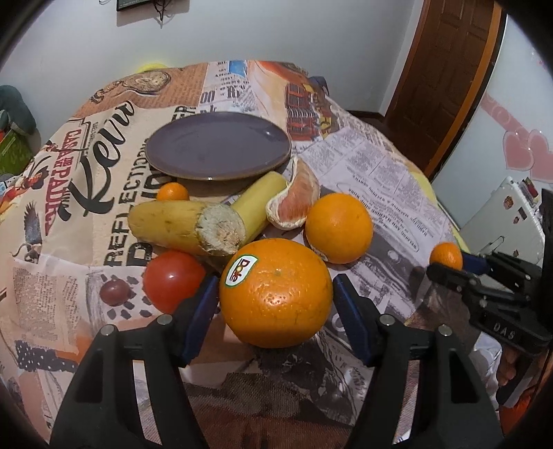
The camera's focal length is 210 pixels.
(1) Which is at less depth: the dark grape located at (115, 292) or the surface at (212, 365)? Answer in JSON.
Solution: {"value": "surface at (212, 365)"}
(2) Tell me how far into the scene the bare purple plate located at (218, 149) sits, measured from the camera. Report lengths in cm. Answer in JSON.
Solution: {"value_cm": 26.5}
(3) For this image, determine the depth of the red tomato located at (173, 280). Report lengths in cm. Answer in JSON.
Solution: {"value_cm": 11.9}
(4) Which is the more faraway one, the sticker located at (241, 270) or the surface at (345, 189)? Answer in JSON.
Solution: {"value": "surface at (345, 189)"}
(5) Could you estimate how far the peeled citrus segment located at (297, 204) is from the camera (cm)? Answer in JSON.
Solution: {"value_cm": 18.3}
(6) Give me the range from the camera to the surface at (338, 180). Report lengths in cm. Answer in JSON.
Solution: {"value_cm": 26.2}
